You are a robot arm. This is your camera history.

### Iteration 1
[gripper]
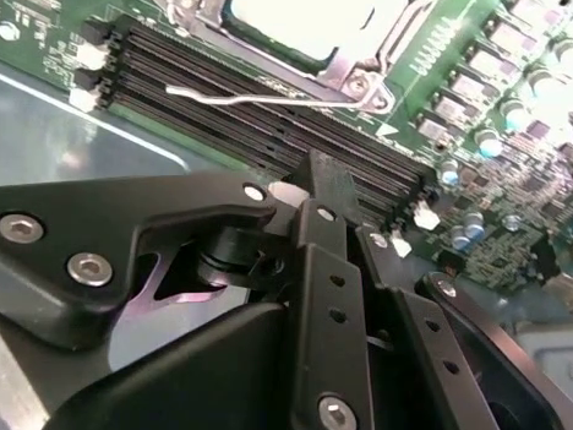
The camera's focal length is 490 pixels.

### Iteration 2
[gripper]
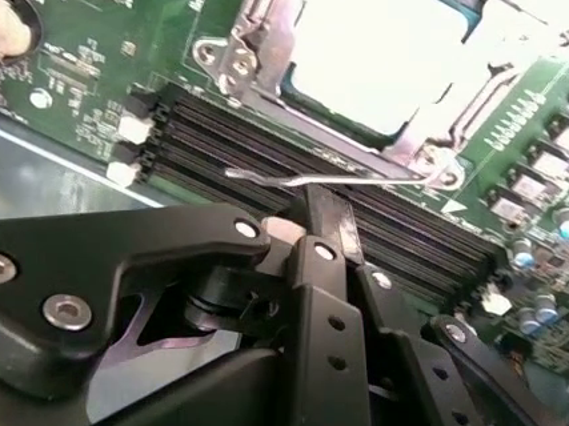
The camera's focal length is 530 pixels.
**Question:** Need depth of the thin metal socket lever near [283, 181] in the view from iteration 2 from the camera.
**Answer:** 20.2 centimetres

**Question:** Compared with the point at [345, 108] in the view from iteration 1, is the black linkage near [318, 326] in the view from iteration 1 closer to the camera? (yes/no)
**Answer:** Yes

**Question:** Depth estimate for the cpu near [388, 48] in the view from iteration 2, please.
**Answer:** 16.1 centimetres

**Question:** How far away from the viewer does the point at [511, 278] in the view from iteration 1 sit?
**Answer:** 24.3 centimetres

